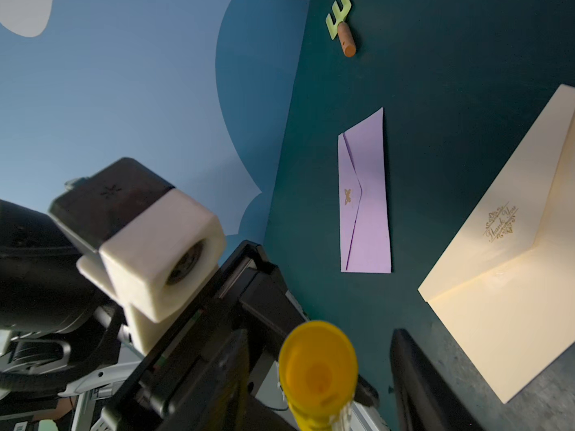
> In the camera's view, which way would the cream envelope @ (556,259) need to slide to line up with the purple envelope @ (365,201): left or right?
left
> Suppose I mirror this picture across its vertical axis. Would the cream envelope @ (556,259) then appear on the right or left?
left
